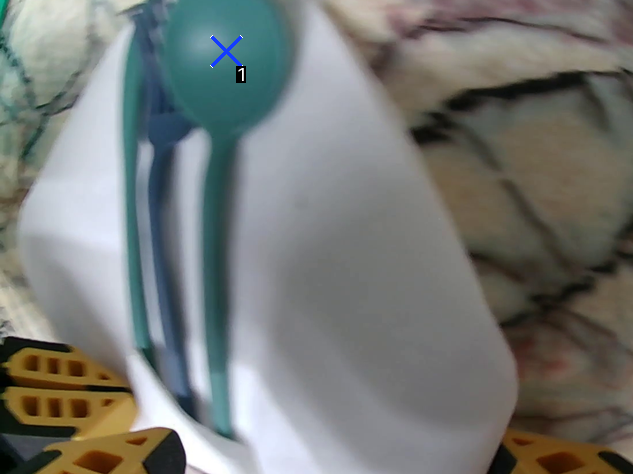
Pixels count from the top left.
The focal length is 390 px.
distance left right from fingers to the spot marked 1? Close to 28 mm to the left.
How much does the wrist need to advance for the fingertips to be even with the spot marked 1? I'd say 37 mm.
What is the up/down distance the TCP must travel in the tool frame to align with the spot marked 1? About 86 mm up.
